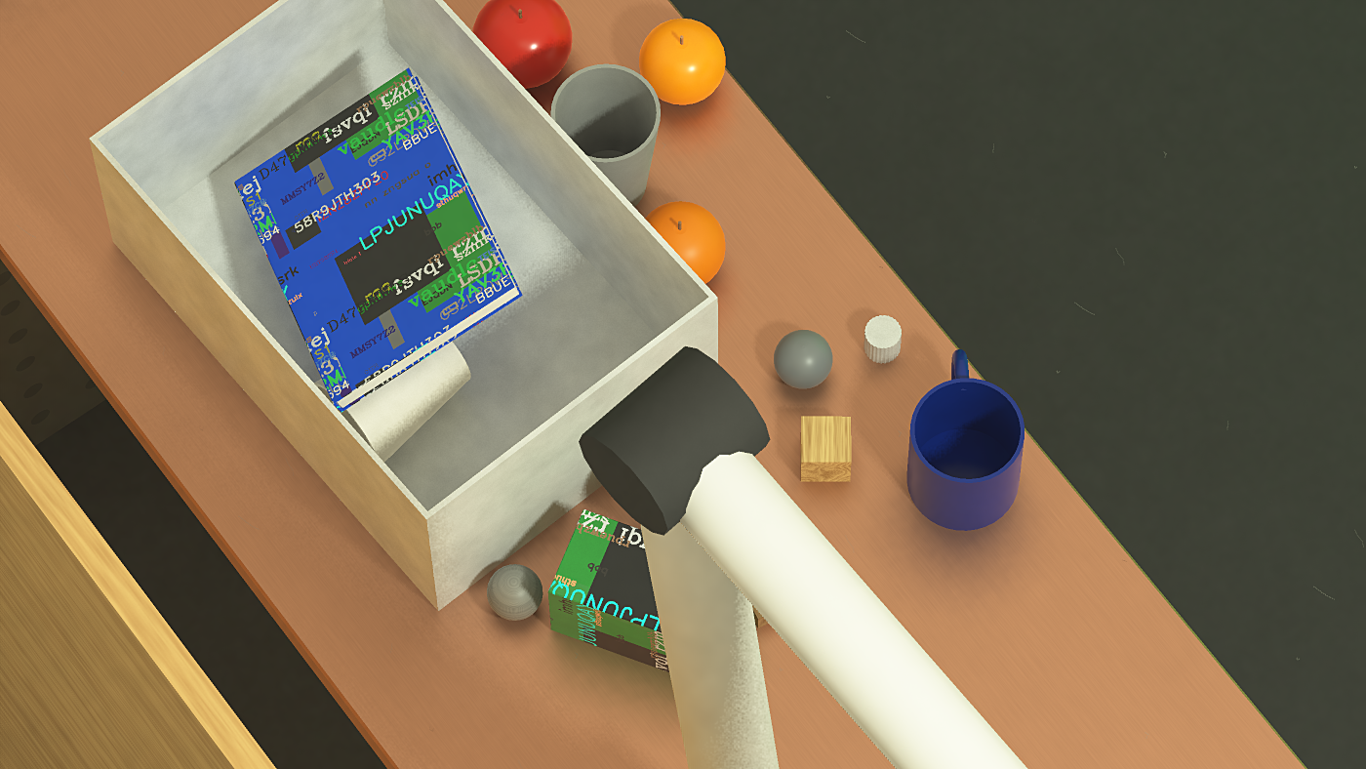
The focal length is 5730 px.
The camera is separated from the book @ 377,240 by 13 ft.
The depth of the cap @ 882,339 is 14 ft.
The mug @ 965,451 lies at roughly 14 ft from the camera.
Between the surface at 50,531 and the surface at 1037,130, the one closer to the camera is the surface at 50,531.
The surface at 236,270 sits 14 ft from the camera.
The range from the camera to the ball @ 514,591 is 13 ft.
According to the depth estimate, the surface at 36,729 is 14 ft from the camera.
